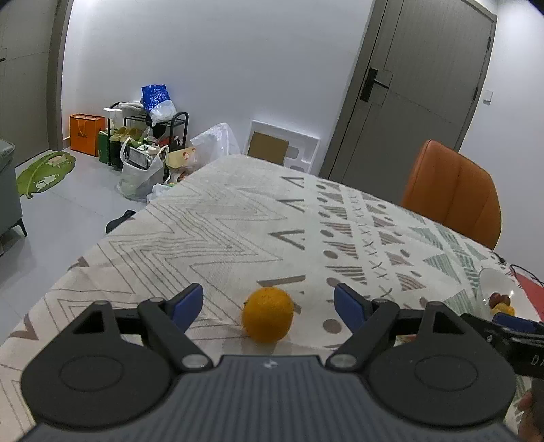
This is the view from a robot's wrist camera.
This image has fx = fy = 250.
Side to side, the width of the orange at pixel (268, 313) is about 3.7 cm.
The orange at pixel (268, 313) has a depth from the camera of 16.6 cm.
From where the picture was taken, the shoe rack at pixel (150, 136) is about 157.9 cm away.
